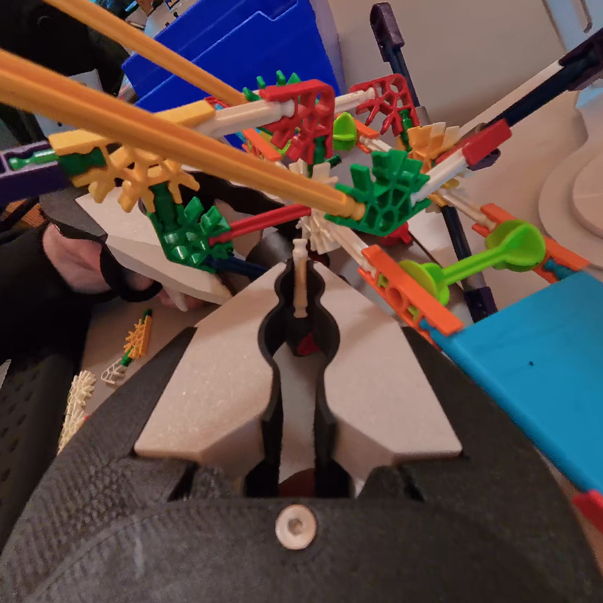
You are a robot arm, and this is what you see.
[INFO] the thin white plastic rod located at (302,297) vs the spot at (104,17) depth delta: 4 cm
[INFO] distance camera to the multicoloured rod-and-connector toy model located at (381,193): 9 cm
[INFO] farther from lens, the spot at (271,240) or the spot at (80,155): the spot at (271,240)
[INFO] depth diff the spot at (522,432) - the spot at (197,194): -12 cm
